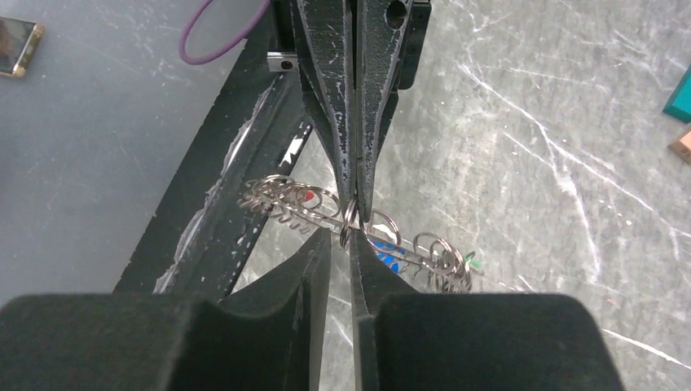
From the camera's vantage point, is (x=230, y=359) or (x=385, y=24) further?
(x=385, y=24)

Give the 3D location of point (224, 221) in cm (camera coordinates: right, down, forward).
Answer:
(-13.6, 3.0, 37.6)

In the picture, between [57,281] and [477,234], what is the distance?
45.3 centimetres

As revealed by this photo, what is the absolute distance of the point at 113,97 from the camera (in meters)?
0.427

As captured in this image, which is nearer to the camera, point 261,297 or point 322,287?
point 261,297

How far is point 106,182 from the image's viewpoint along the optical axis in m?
0.404

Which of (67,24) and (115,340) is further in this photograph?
(67,24)

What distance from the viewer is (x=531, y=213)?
341 mm

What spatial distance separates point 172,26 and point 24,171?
0.250 meters

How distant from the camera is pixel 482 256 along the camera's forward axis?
1.111 ft

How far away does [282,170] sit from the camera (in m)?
0.383

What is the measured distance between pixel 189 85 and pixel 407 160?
0.270m

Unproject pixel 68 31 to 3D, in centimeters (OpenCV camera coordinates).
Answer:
(-37.0, -21.3, 45.8)

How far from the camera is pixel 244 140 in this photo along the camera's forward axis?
15.40 inches

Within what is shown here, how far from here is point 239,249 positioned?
1.213ft

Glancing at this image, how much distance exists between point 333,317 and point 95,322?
331 mm

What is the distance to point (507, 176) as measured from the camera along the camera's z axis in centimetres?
35.1

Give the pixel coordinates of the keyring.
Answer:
(285,200)
